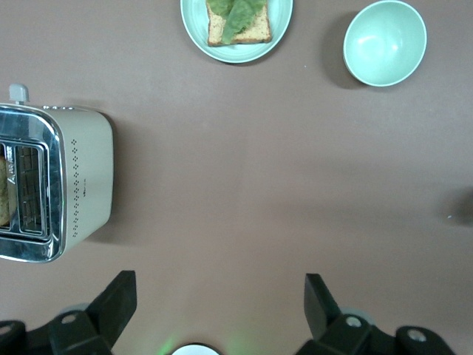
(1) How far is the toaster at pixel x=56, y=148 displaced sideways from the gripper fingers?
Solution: 257 millimeters left
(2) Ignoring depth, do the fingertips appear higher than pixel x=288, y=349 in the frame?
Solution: yes
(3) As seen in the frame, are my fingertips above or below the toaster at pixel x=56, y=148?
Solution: below
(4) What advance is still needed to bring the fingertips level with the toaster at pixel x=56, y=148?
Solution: 260 millimeters
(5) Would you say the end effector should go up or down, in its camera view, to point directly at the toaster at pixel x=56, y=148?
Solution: up
